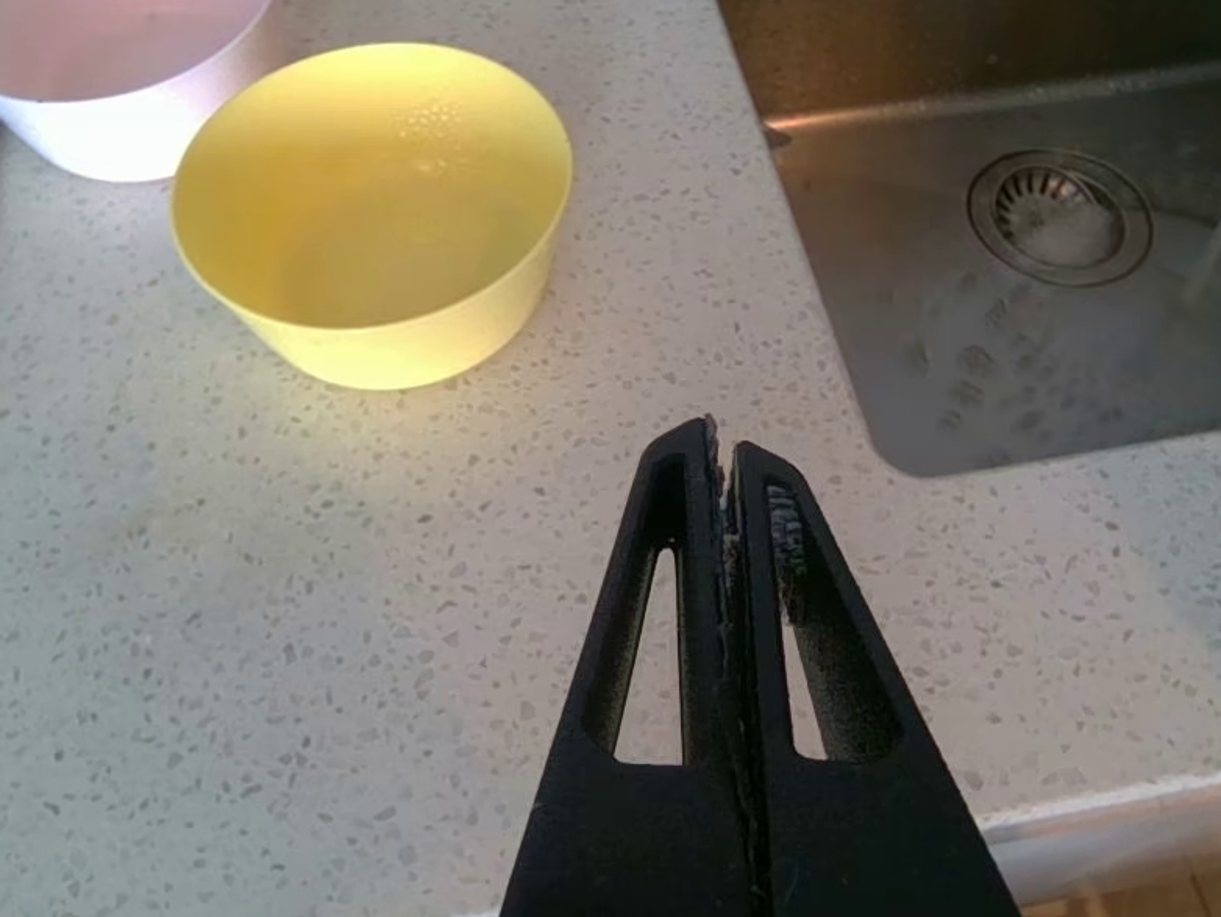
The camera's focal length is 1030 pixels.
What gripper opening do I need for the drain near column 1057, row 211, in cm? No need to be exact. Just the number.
11
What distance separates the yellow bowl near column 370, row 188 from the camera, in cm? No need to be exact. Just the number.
35
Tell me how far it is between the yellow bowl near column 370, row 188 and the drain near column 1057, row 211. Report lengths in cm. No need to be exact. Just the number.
49
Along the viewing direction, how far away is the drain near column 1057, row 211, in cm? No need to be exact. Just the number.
66
